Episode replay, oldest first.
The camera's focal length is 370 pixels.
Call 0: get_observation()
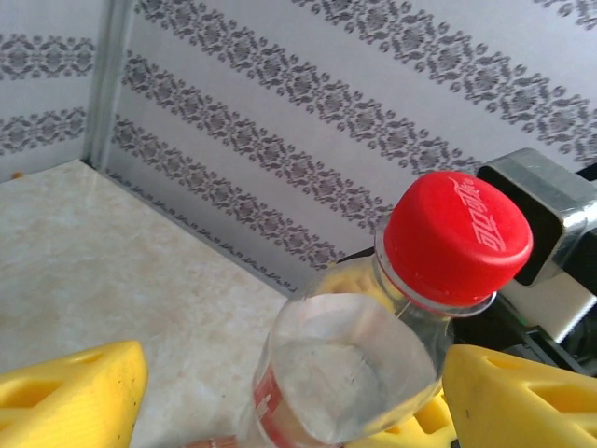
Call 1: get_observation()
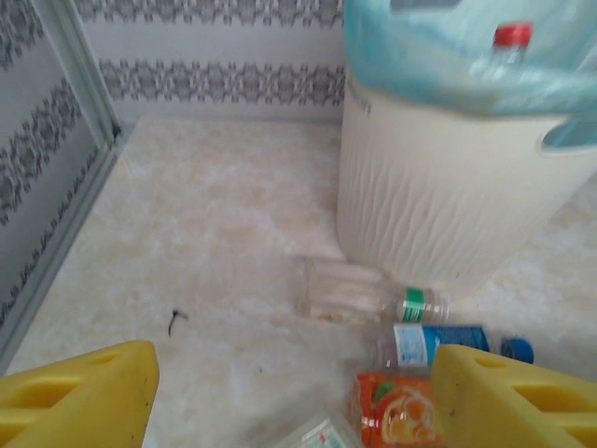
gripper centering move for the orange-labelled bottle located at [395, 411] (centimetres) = right 8.7, then down 20.6
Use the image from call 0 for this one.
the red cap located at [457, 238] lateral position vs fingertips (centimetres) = right 3.3
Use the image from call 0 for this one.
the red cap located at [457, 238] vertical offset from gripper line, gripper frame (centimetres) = up 3.7
